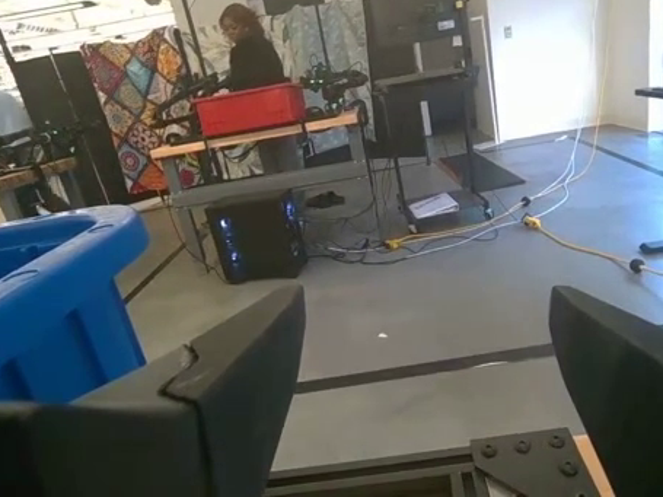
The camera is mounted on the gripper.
> Would you need to slide right to line up with the bin at (28, 330)?
(a) Yes
(b) No
b
> the depth at the bin at (28, 330)?
(a) 5.8 in
(b) 2.7 in
a
> Up or down from the gripper's aim in the wrist cam: how far to the bin at (28, 330)?
(a) up 1.0 in
(b) down 1.0 in
b
